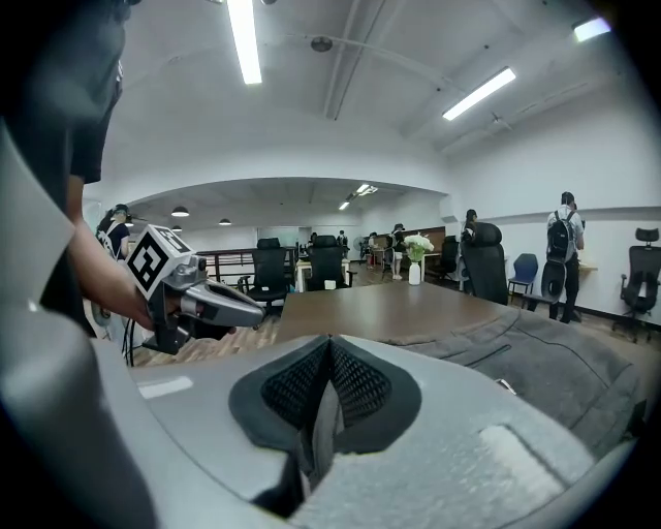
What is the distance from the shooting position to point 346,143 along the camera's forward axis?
230.6 centimetres

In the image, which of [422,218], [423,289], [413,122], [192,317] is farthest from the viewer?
[422,218]

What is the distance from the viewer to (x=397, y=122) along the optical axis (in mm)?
2299

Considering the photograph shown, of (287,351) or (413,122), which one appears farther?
(413,122)

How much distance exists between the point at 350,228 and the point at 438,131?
3.200m

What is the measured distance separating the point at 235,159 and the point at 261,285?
193.2 centimetres

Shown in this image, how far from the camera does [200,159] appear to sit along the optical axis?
1.776 metres

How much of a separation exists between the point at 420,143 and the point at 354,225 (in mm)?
2702

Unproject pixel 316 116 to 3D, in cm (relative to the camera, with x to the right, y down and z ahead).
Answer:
(-22.9, -240.2, 212.2)

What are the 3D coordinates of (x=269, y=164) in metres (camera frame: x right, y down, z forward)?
(-0.917, -1.388, 2.064)

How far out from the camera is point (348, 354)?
3.01 inches

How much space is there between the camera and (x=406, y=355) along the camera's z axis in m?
0.067

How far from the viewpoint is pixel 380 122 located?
92.41 inches

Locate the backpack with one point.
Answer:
(548, 361)

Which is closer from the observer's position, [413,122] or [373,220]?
[413,122]

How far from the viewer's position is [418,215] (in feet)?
12.820

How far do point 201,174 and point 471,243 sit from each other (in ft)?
10.710

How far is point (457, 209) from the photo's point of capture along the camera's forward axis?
9.095 ft
